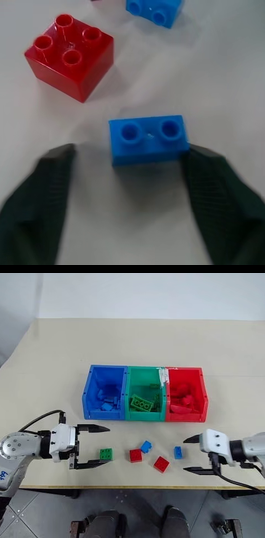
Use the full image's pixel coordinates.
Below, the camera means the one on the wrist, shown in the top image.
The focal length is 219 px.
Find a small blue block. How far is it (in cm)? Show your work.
Position in the image: (147, 139)
Edge pixels: (110, 143), (186, 136)
Size in the image = √((186 - 110)² + (143 - 136)²) = 76 px
Physical size ≈ 3.3 cm
Distance from the camera = focal length · physical size / size in the image = 219 · 3.3 / 76 = 9.5 cm
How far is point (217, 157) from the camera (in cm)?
7.7
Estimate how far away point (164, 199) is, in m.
0.099
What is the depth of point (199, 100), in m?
0.121
